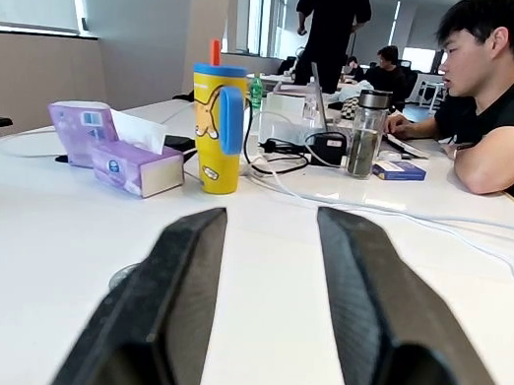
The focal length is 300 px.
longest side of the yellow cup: 19.9 centimeters
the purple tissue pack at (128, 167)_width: 7.3 centimeters
